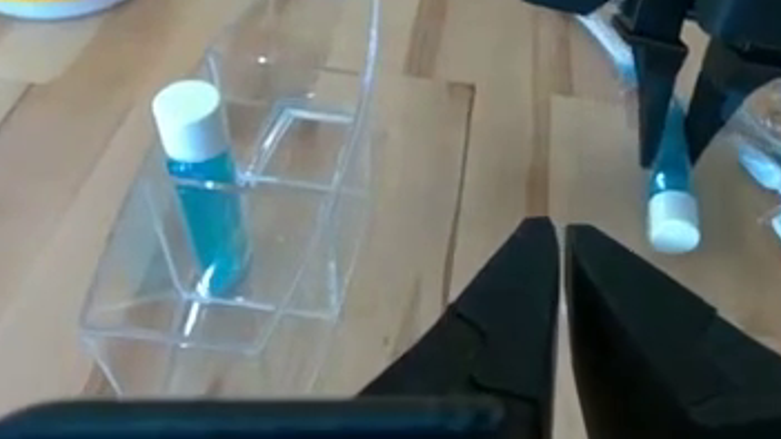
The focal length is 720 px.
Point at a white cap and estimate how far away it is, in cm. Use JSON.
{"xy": [190, 121], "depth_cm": 25.1}
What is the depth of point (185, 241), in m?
0.32
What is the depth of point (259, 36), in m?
0.44
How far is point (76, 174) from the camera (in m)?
0.35
